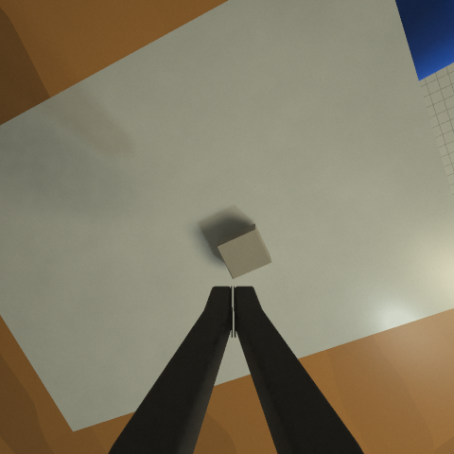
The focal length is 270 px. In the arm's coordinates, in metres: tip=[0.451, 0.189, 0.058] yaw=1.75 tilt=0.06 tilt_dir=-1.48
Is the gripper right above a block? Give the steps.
Block: at (243, 252)
Going straight down, the gripper lands at: (238, 253)
Error right in the picture ≈ 0.004 m
Error up in the picture ≈ 0.001 m
Picture right, in the arm's axes = (cos(yaw), sin(yaw)) = (cos(1.75), sin(1.75)) = (-0.178, 0.984)
Picture up, in the arm's axes = (-sin(yaw), cos(yaw)) = (-0.984, -0.178)
Move = error right · picture right + error up · picture up = 0.004 · (-0.178, 0.984) + 0.001 · (-0.984, -0.178) = (-0.002, 0.004) m
New position = tip + move = (0.451, 0.189) + (-0.002, 0.004) = (0.449, 0.193) m
Length of the move = √((-0.002)² + 0.004²) = 0.004 m
Lined up (within 0.02 m)? 0.004 < 0.02, so yes
